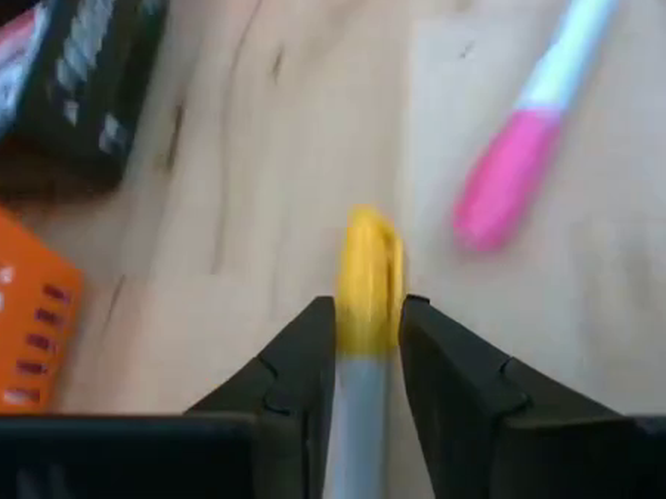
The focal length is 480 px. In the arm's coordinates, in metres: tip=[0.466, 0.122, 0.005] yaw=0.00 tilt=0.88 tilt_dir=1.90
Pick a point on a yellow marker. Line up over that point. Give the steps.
Yellow marker: at (371, 287)
Going straight down, the gripper lands at: (370, 321)
Error right in the picture ≈ 0.002 m
Error up in the picture ≈ 0.007 m
Picture right, in the arm's axes = (cos(yaw), sin(yaw)) = (cos(0.00), sin(0.00)) = (1.000, 0.000)
Picture up, in the arm's axes = (-sin(yaw), cos(yaw)) = (0.000, 1.000)
Move = error right · picture right + error up · picture up = 0.002 · (1.000, 0.000) + 0.007 · (0.000, 1.000) = (0.002, 0.007) m
Target = tip + move = (0.466, 0.122) + (0.002, 0.007) = (0.468, 0.129) m
Distance to move = √(0.002² + 0.007²) = 0.007 m
Lined up already (within 0.02 m)? 0.007 < 0.02, so yes
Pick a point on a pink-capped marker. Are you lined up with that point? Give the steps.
Pink-capped marker: at (505, 179)
Going straight down, the gripper lands at: (370, 321)
Error right in the picture ≈ 0.035 m
Error up in the picture ≈ 0.033 m
Picture right, in the arm's axes = (cos(yaw), sin(yaw)) = (cos(0.00), sin(0.00)) = (1.000, 0.000)
Picture up, in the arm's axes = (-sin(yaw), cos(yaw)) = (0.000, 1.000)
Move = error right · picture right + error up · picture up = 0.035 · (1.000, 0.000) + 0.033 · (0.000, 1.000) = (0.035, 0.033) m
Target = tip + move = (0.466, 0.122) + (0.035, 0.033) = (0.501, 0.155) m
Distance to move = √(0.035² + 0.033²) = 0.048 m
Lined up (within 0.02 m)? 0.048 ≥ 0.02, so no
